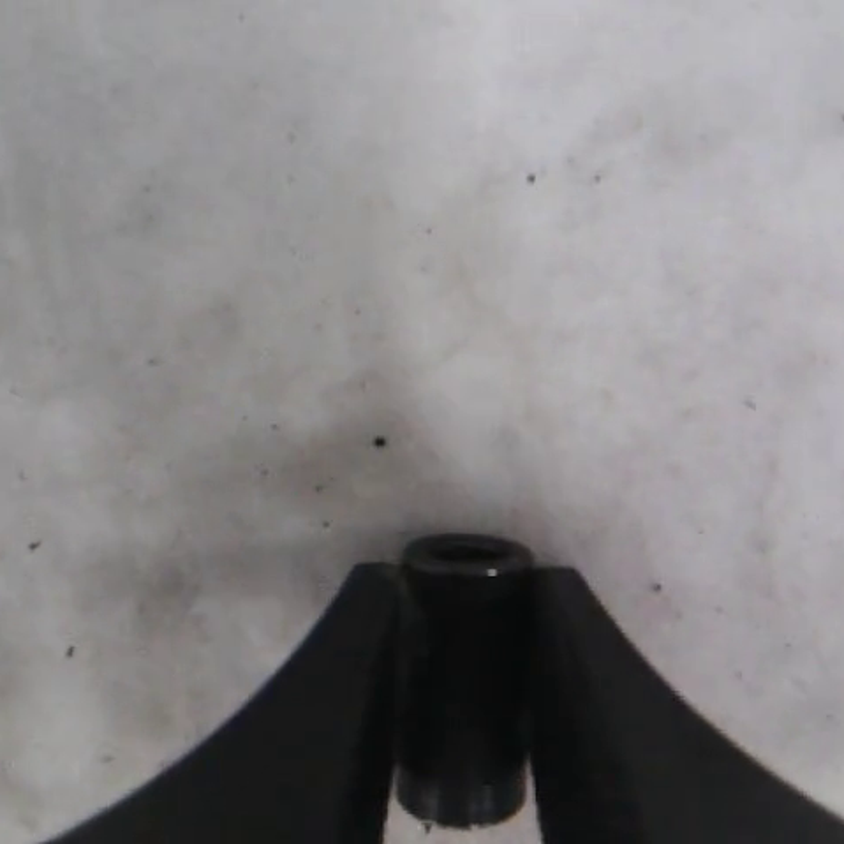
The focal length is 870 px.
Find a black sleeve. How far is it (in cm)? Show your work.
Position in the image: (464, 686)
Edges: (406, 679), (526, 682)
Apparent size = √((526 − 406)² + (682 − 679)²) = 120 px
True size ≈ 1.5 cm
Depth = focal length × true size / apparent size = 870 × 1.5 / 120 = 10.9 cm
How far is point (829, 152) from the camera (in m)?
0.13
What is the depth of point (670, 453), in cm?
12.9
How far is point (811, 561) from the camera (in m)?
0.13
